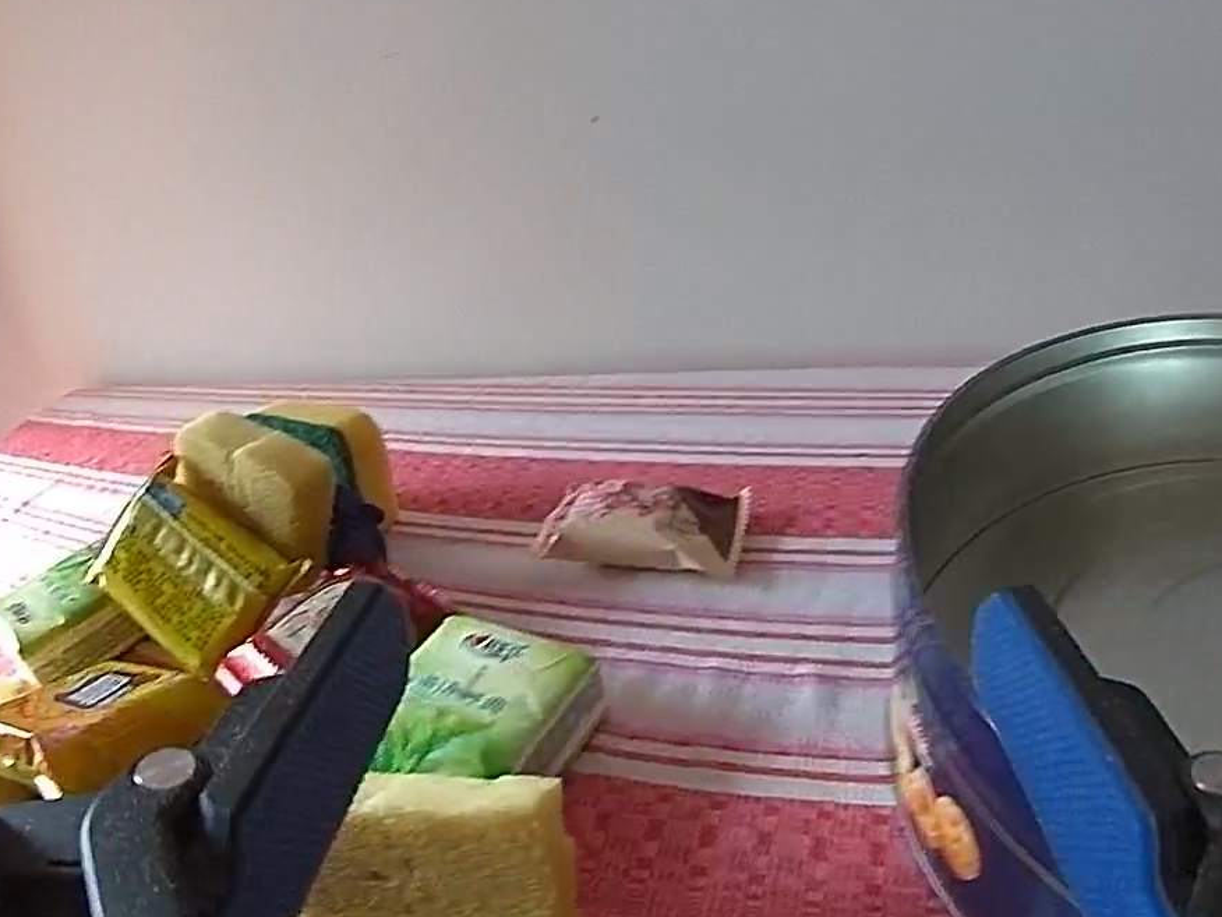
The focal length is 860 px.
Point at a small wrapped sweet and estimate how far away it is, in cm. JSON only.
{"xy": [643, 525], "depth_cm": 28.8}
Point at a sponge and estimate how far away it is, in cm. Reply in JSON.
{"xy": [455, 881], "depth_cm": 13.7}
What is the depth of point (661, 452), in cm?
37.5
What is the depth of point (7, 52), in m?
0.473
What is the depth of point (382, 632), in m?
0.097
